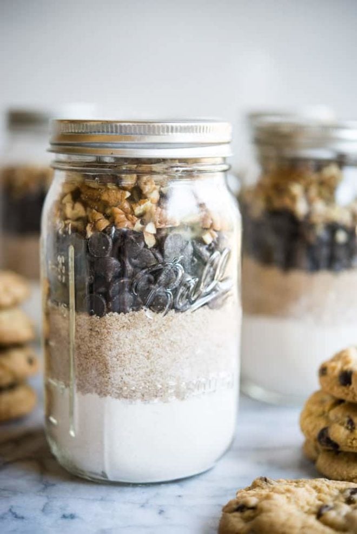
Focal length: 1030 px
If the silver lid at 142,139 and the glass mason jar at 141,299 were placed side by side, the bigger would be the glass mason jar.
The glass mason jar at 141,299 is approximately 9.7 cm in width.
